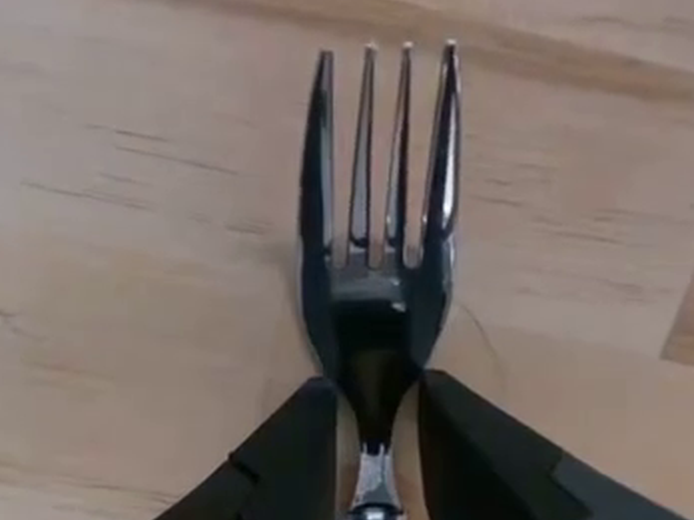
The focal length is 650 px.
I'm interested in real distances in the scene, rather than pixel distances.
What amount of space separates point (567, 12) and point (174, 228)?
0.207 feet

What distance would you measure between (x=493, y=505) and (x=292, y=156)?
5.4 centimetres

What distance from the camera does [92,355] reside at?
10.3 centimetres

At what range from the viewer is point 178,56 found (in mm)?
90

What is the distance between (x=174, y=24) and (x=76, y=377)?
0.189 ft

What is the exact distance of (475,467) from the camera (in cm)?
7.8

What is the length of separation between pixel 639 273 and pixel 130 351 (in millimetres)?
81

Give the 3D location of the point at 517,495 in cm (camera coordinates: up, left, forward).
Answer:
(-2.4, -1.7, 6.6)

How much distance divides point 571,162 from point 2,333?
92 millimetres

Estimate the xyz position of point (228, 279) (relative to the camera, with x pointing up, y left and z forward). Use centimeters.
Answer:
(-0.3, 1.9, 10.0)

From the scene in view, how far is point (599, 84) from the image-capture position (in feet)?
0.306

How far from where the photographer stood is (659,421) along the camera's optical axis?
0.110 m

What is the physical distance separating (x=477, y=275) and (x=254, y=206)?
0.036m

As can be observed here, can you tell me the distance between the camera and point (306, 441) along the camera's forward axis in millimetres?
77

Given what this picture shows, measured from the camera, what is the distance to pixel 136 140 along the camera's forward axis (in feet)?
0.306

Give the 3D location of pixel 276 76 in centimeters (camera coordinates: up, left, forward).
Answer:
(2.5, 1.0, 9.1)

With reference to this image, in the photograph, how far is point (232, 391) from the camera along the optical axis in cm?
10.6

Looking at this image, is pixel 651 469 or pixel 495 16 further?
pixel 651 469

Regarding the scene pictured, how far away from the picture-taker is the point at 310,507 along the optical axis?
0.064m
